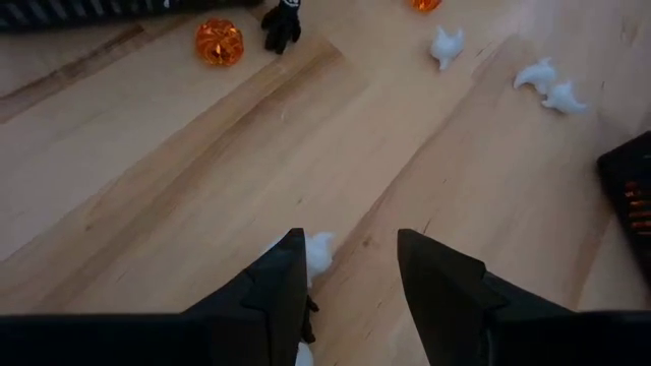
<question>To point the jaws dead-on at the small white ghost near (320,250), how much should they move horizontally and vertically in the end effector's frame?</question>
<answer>Left by 1.3cm and down by 2.3cm</answer>
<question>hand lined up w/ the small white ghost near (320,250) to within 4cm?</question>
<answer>Yes</answer>
